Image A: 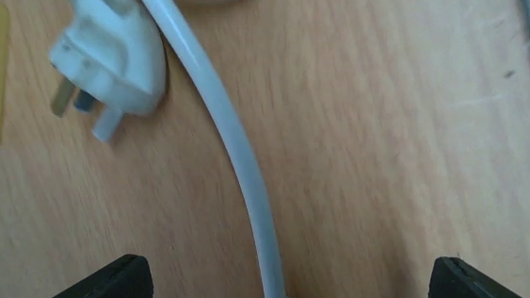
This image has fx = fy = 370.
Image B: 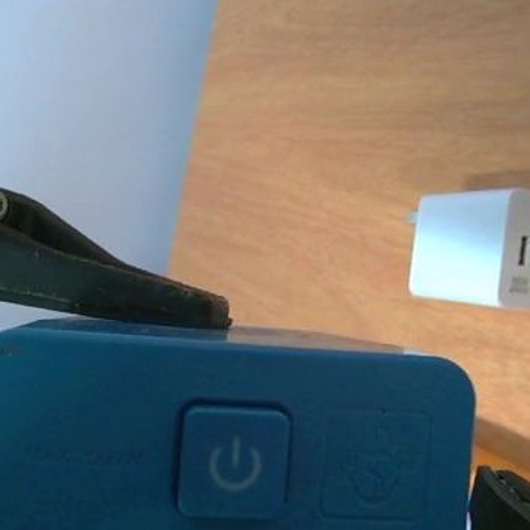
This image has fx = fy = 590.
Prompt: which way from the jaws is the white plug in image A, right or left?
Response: left

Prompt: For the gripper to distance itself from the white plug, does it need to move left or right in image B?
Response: left

